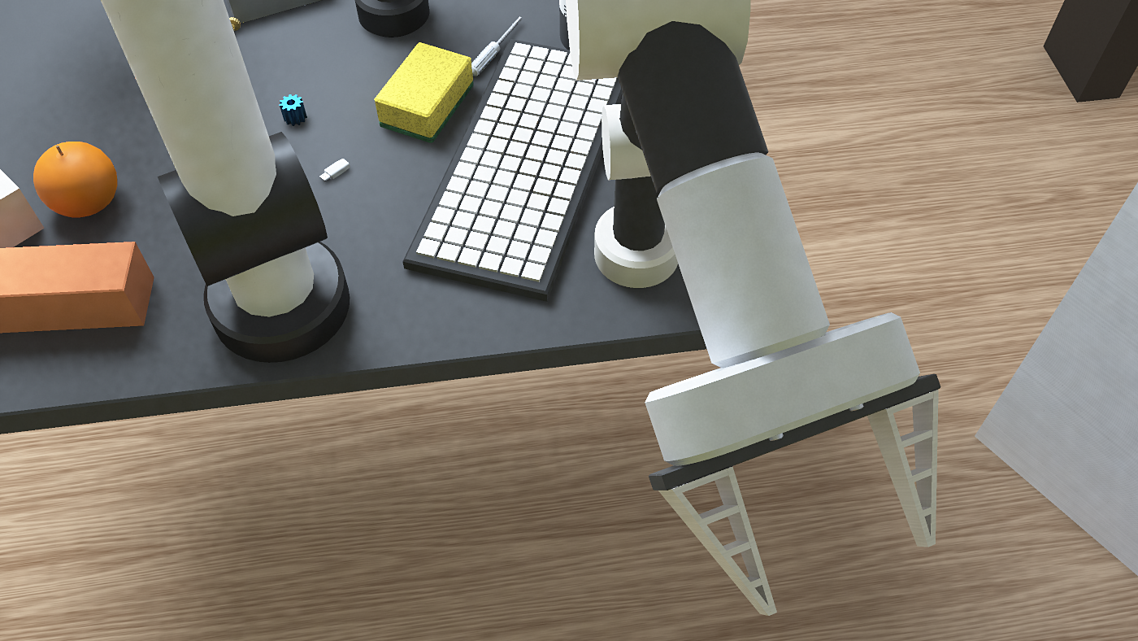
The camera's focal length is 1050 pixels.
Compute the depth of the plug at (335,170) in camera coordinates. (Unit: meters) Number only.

0.971

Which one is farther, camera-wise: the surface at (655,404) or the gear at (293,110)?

gear at (293,110)

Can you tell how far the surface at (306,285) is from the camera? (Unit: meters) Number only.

0.846

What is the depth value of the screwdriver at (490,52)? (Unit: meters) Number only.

1.059

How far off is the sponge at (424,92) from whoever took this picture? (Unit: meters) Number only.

0.989

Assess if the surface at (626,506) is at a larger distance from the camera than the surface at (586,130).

Yes

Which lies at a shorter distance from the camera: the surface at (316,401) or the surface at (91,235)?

surface at (91,235)

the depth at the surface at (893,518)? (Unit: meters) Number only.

1.554

